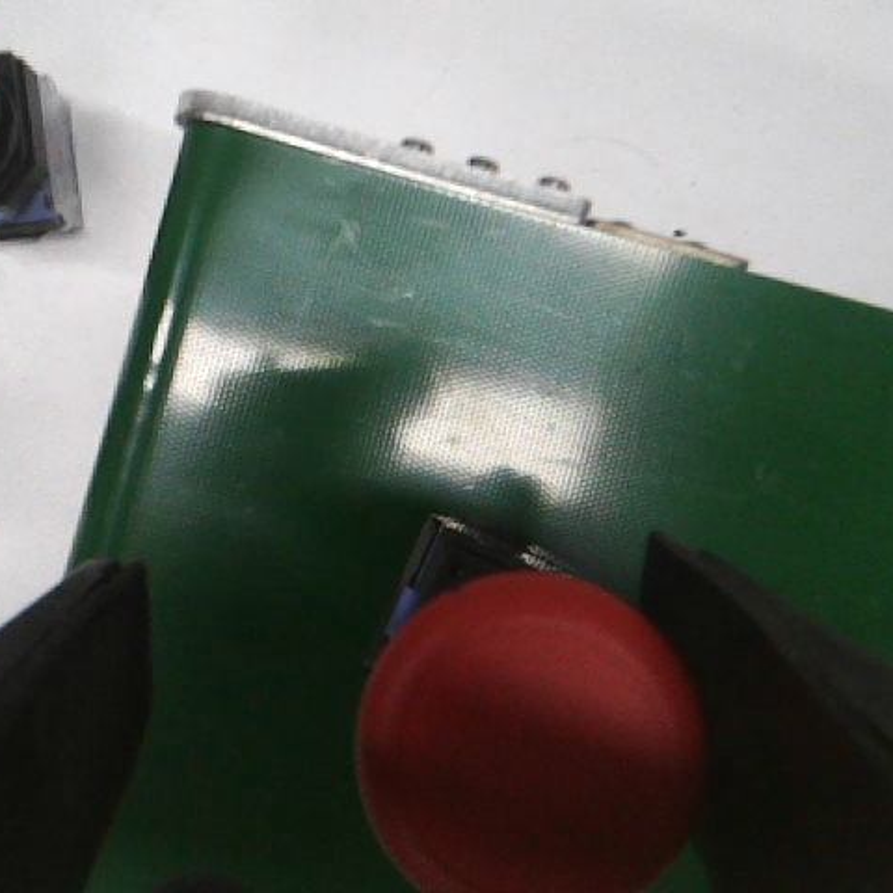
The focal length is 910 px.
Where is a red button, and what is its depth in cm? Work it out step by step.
Position in the image: (533, 730)
Opposite edges: (358, 732), (704, 732)
Span in the image = 704 − 358 = 346 px
Actual span ≈ 3.7 cm
Distance from the camera = focal length × actual span / span in the image = 910 × 3.7 / 346 = 9.7 cm
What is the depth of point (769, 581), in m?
0.18
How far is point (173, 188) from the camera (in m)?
0.18
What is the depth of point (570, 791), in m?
0.10
